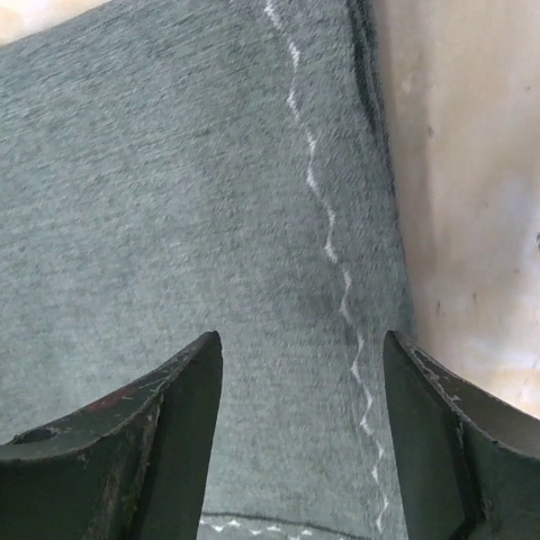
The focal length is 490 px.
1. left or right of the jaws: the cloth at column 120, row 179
I'd say left.
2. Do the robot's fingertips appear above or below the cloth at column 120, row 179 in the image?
The robot's fingertips appear below the cloth at column 120, row 179 in the image.
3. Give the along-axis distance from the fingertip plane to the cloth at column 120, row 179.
It's 6.1 cm.
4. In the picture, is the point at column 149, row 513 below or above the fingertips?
The point at column 149, row 513 appears below the fingertips in the picture.
